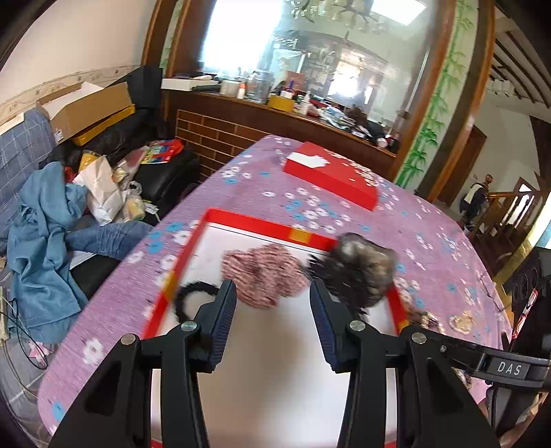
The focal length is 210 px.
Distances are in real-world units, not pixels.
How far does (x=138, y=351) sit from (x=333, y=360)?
7.7 cm

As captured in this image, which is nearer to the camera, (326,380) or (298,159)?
(326,380)

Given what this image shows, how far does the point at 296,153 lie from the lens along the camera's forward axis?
19.95 inches

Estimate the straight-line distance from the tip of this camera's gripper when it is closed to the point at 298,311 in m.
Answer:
0.10

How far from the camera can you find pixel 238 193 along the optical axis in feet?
1.17

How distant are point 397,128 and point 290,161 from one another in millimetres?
685

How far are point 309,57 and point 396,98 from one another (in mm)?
460

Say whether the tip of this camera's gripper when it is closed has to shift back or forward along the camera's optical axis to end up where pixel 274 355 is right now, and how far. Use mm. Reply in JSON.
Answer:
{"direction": "forward", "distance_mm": 37}

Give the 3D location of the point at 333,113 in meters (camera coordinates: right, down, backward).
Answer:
(0.268, -0.523, -0.821)

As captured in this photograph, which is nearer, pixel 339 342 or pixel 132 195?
pixel 339 342

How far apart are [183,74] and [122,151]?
1.819 feet

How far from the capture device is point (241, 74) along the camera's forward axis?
89.2 centimetres

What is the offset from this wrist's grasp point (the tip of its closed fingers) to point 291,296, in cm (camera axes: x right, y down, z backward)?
(1.9, 3.7, -9.0)

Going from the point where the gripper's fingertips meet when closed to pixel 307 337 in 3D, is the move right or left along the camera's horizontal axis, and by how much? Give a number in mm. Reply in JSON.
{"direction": "right", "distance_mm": 33}

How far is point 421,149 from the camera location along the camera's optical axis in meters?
0.82

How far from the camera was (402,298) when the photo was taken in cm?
27.3

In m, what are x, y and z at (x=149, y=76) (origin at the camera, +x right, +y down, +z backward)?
(-0.673, -0.833, -0.767)

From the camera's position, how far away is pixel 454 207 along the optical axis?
3.26 m

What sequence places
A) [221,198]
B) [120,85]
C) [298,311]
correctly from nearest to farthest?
[298,311] < [221,198] < [120,85]

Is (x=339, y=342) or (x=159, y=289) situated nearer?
(x=339, y=342)

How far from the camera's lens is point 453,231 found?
1.936ft

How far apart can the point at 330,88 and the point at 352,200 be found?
710 mm

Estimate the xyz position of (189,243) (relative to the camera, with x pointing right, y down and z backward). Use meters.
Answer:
(-0.091, 0.014, -0.216)

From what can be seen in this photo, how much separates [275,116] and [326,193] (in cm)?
51.9

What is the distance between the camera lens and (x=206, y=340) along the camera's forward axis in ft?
0.24

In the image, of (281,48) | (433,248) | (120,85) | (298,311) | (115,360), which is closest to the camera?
(115,360)

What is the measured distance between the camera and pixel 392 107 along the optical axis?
768 millimetres
